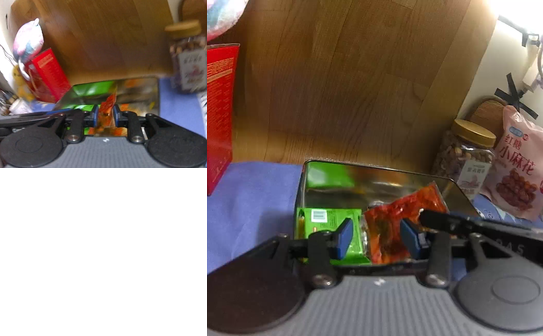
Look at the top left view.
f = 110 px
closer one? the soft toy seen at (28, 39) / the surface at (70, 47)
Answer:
That would be the soft toy seen at (28, 39).
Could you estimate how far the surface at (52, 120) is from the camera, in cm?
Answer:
7.7 centimeters.
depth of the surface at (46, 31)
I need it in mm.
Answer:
I'd estimate 339 millimeters.
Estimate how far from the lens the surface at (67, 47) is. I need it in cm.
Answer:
36.2 centimeters from the camera.
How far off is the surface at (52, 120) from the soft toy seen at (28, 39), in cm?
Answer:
~33.4 centimeters
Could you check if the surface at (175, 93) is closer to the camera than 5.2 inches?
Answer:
No.
